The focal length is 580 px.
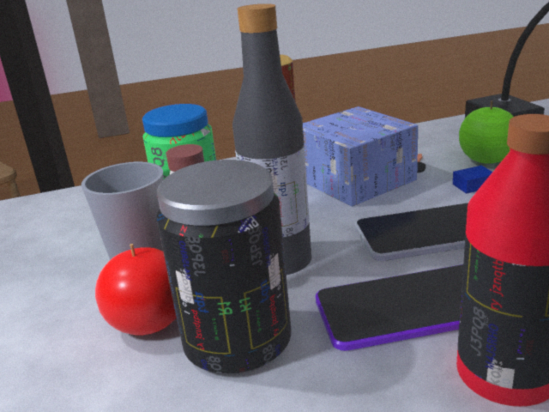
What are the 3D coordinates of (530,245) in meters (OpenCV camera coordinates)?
(0.142, 0.022, 0.315)

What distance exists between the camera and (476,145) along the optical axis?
0.683 meters

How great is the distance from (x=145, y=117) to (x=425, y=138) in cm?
41.0

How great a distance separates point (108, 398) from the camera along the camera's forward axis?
412 millimetres

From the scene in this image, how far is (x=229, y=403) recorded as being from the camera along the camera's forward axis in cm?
39.6

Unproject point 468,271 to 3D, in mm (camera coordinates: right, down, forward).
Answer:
(121, 41, 357)

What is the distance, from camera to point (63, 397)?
0.417m

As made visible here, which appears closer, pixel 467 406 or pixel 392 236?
pixel 467 406

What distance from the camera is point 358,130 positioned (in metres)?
0.655

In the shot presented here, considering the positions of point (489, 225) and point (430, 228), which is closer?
point (489, 225)

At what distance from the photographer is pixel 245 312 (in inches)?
15.45

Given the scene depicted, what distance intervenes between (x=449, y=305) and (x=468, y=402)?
0.309ft

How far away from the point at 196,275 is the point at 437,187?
1.241 ft

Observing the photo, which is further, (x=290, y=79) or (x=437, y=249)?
(x=290, y=79)

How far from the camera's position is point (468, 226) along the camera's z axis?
1.144ft

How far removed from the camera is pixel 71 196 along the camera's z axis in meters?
0.729

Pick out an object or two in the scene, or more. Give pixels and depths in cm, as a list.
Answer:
- block (470,178): 63.8 cm
- bottle (521,269): 32.4 cm

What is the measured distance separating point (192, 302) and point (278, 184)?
14.0 cm
